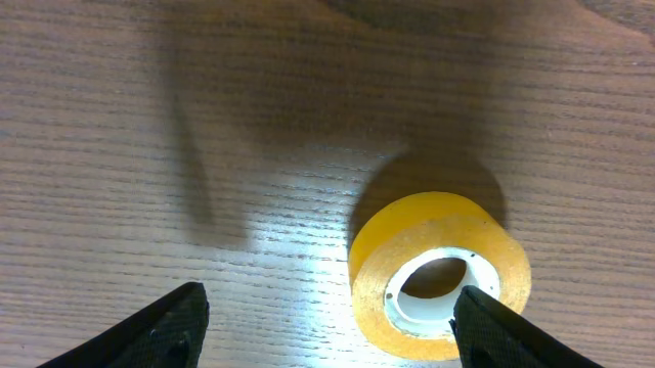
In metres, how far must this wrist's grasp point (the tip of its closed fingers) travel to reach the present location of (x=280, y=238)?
0.030

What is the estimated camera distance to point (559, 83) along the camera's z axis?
0.099 metres

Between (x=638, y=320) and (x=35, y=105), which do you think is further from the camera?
(x=638, y=320)

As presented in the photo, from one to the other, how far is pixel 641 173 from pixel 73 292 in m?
0.205

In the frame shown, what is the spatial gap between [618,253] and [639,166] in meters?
0.033

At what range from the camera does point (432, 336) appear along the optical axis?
108 millimetres

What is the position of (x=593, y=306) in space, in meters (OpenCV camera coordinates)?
(0.103, 0.047, 0.128)

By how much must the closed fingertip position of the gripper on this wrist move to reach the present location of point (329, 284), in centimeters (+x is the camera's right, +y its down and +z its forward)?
(0.1, 0.3, 2.8)

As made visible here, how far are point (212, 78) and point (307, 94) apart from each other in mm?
28

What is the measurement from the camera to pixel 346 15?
0.092 meters

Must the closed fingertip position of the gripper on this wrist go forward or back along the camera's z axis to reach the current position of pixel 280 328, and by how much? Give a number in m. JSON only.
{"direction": "forward", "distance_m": 0.034}

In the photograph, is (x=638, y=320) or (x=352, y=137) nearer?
(x=352, y=137)

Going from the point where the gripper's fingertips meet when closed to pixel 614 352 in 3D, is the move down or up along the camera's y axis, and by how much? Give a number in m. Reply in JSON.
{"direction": "down", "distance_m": 0.036}

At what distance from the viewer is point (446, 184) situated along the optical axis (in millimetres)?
110

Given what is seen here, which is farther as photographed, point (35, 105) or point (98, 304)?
point (98, 304)

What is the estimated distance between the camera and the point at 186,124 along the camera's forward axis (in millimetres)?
102

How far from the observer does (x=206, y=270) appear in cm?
12.0

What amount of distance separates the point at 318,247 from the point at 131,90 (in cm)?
7.7

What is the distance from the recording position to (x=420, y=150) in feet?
0.348

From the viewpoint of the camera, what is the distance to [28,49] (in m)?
0.094

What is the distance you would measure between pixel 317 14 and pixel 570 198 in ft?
0.335

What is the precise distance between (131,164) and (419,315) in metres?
0.106

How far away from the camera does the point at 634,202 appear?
0.113 metres

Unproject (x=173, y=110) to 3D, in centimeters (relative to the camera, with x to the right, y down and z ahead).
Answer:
(-4.8, -2.3, 10.1)

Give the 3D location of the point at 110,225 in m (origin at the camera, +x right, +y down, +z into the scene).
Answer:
(-0.076, 0.014, 0.114)
